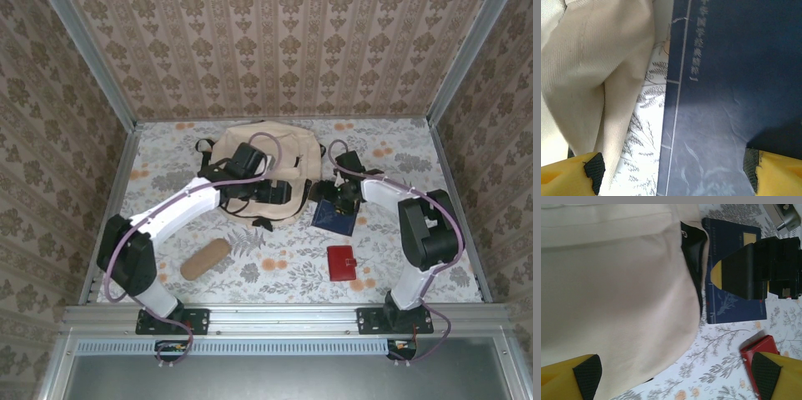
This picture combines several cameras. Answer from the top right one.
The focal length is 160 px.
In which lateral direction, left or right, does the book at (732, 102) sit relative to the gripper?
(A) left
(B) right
B
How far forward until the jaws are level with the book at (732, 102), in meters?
0.012 meters
